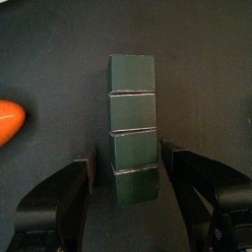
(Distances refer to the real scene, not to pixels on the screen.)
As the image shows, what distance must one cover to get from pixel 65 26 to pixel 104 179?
0.410 ft

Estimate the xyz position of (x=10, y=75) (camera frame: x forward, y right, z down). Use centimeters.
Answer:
(14.7, -11.2, -3.7)

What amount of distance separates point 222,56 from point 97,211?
0.661ft

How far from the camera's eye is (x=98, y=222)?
0.169m

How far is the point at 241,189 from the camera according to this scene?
2.87 inches

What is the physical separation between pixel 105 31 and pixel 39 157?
4.66 inches

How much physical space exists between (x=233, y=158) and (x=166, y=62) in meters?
0.128

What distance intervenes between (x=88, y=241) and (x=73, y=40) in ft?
0.527

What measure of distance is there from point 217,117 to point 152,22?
11.5cm

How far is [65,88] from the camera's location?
156mm

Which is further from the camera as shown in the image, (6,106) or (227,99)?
(227,99)

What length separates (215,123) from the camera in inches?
7.45

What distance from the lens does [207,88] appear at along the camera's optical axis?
0.185 metres

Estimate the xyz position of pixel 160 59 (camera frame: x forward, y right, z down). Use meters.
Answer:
(0.172, 0.038, -0.057)

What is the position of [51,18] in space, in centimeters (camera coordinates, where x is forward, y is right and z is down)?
(15.0, -7.4, -8.1)

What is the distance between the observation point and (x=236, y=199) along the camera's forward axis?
0.237ft

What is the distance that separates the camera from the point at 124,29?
16.3 cm

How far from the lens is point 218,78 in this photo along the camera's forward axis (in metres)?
0.187

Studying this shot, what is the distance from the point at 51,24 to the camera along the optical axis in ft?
0.494
